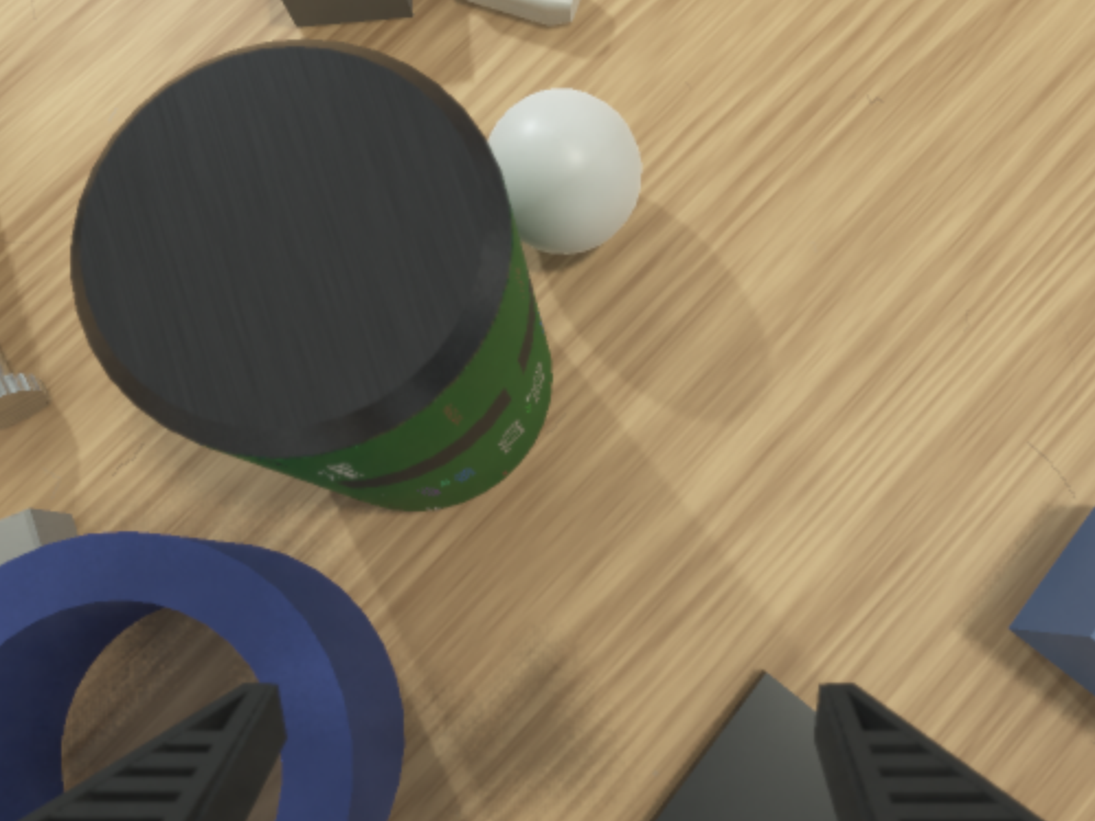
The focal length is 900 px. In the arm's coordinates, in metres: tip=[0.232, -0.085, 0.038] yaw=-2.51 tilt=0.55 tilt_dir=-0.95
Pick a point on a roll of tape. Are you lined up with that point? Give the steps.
Roll of tape: at (44, 648)
Spot straight below the gripper: (580, 650)
Error right in the picture ≈ -0.127 m
Error up in the picture ≈ 0.002 m
Picture right, in the arm's axes = (cos(yaw), sin(yaw)) = (cos(-2.51), sin(-2.51)) = (-0.807, -0.590)
Picture up, in the arm's axes = (-sin(yaw), cos(yaw)) = (0.590, -0.807)
Move = error right · picture right + error up · picture up = -0.127 · (-0.807, -0.590) + 0.002 · (0.590, -0.807) = (0.104, 0.073) m
Goal = tip + move = (0.232, -0.085) + (0.104, 0.073) = (0.336, -0.012) m
Length of the move = √(0.104² + 0.073²) = 0.127 m
Lined up (within 0.02 m)? 0.127 ≥ 0.02, so no
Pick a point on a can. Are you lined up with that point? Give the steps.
Can: at (317, 275)
Spot straight below the gripper: (580, 650)
Error right in the picture ≈ -0.040 m
Error up in the picture ≈ 0.066 m
Picture right, in the arm's axes = (cos(yaw), sin(yaw)) = (cos(-2.51), sin(-2.51)) = (-0.807, -0.590)
Picture up, in the arm's axes = (-sin(yaw), cos(yaw)) = (0.590, -0.807)
Move = error right · picture right + error up · picture up = -0.040 · (-0.807, -0.590) + 0.066 · (0.590, -0.807) = (0.071, -0.030) m
Goal = tip + move = (0.232, -0.085) + (0.071, -0.030) = (0.303, -0.115) m
Length of the move = √(0.071² + (-0.030)²) = 0.077 m
Lined up (within 0.02 m)? 0.077 ≥ 0.02, so no
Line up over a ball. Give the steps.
Ball: at (567, 170)
Spot straight below the gripper: (580, 650)
Error right in the picture ≈ -0.003 m
Error up in the picture ≈ 0.118 m
Picture right, in the arm's axes = (cos(yaw), sin(yaw)) = (cos(-2.51), sin(-2.51)) = (-0.807, -0.590)
Picture up, in the arm's axes = (-sin(yaw), cos(yaw)) = (0.590, -0.807)
Move = error right · picture right + error up · picture up = -0.003 · (-0.807, -0.590) + 0.118 · (0.590, -0.807) = (0.072, -0.093) m
Goal = tip + move = (0.232, -0.085) + (0.072, -0.093) = (0.304, -0.178) m
Length of the move = √(0.072² + (-0.093)²) = 0.118 m
Lined up before the move (within 0.02 m)? 0.118 ≥ 0.02, so no
